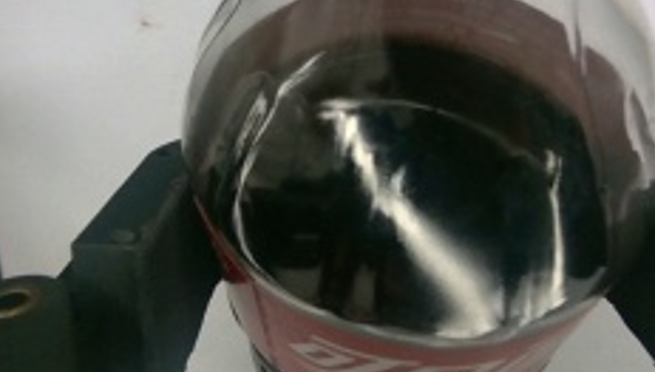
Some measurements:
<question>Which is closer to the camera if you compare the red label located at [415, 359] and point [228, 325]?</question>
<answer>The red label located at [415, 359].</answer>
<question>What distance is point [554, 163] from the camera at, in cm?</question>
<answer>Around 6.9 cm.</answer>
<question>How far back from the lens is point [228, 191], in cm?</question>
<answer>Around 7.7 cm.</answer>
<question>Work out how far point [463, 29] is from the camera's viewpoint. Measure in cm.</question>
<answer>Around 6.4 cm.</answer>
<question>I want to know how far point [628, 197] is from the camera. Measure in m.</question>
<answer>Around 0.076 m.</answer>
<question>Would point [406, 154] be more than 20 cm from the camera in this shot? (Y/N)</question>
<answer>N.</answer>
